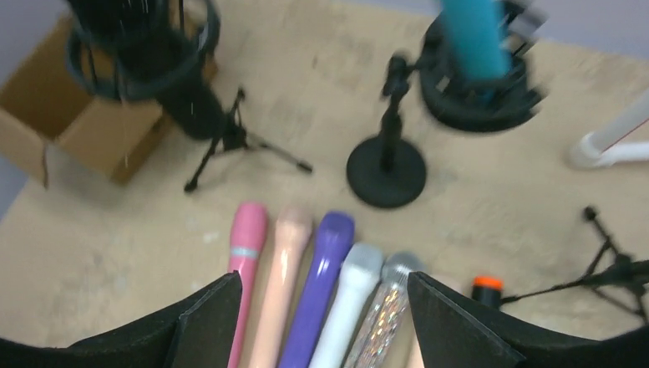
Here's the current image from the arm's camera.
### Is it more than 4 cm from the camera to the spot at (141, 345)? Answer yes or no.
Yes.

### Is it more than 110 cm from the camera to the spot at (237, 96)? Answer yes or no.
No.

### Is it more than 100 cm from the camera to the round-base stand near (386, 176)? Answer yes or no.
No.

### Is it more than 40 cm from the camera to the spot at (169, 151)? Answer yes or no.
Yes.

